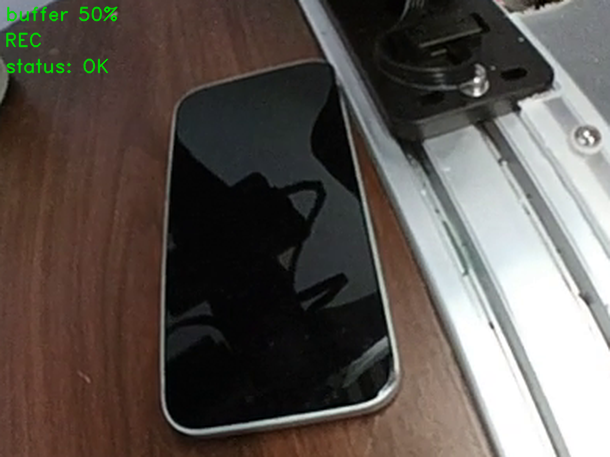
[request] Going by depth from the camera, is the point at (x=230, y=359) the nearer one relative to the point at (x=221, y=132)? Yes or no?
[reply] yes
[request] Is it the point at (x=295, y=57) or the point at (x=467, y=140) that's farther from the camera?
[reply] the point at (x=295, y=57)
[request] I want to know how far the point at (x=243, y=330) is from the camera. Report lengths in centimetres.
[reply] 16.0 centimetres
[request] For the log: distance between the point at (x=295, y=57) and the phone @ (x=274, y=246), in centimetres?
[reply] 10.1 centimetres
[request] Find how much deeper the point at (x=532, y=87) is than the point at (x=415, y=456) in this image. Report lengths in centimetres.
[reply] 4.7 centimetres
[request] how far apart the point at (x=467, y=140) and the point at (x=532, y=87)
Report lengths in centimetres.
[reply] 3.3 centimetres
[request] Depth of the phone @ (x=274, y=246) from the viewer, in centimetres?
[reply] 17.4 centimetres
